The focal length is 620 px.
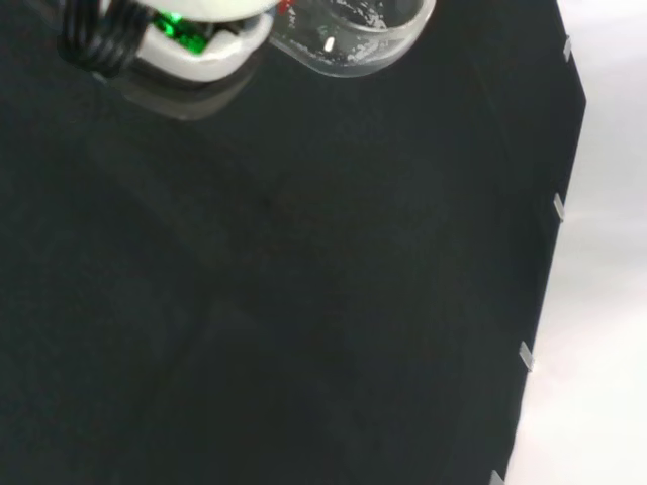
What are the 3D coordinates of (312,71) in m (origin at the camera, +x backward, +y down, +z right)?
(-0.467, -0.130, -0.010)

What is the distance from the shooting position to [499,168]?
0.75m

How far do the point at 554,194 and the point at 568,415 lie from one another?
33.1 centimetres

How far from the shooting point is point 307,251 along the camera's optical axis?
1.489 ft

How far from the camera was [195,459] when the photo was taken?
0.37 m

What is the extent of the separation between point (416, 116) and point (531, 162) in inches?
12.29

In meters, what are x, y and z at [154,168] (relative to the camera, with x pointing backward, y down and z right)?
(-0.349, -0.042, -0.097)

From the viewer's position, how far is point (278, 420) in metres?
0.42

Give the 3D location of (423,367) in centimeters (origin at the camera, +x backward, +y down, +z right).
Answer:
(-58.5, 11.7, 9.1)

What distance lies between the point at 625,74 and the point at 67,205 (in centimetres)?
96.4

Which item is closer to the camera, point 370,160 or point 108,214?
point 108,214

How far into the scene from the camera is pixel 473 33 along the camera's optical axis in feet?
2.29

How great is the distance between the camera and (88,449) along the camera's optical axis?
1.024 ft

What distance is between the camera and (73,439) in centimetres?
30.6

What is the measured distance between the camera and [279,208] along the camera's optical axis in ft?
1.42

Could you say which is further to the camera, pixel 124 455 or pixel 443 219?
pixel 443 219

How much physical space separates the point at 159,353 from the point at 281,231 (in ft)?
0.41

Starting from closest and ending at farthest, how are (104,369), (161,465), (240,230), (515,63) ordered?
(104,369)
(161,465)
(240,230)
(515,63)

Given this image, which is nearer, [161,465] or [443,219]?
[161,465]

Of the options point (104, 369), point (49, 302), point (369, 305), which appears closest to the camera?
point (49, 302)

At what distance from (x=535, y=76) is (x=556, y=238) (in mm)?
235

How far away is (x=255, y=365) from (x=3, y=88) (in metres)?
0.22

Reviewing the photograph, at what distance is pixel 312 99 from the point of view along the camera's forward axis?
46.5cm
